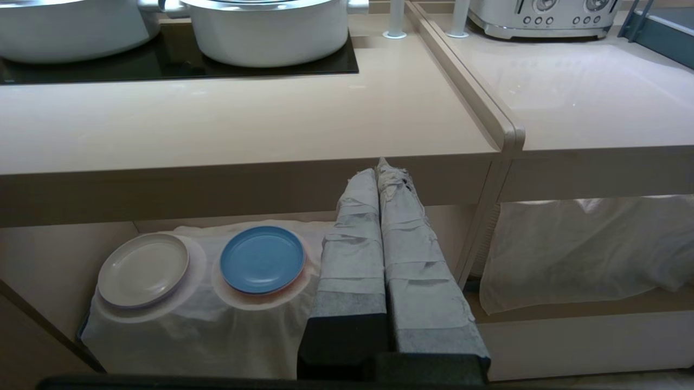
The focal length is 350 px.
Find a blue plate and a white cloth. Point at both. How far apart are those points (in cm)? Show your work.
Blue plate: at (261, 261), depth ≈ 84.3 cm
White cloth: at (582, 249), depth ≈ 80.6 cm
Difference across the image ≈ 75.6 cm
Depth difference = 84.3 − 80.6 = 3.7 cm
Total distance = √(difference across the image² + depth difference²) = √(75.6² + 3.7²) = 75.7 cm
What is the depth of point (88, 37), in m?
0.668
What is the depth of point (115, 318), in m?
0.747
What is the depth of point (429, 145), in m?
0.480
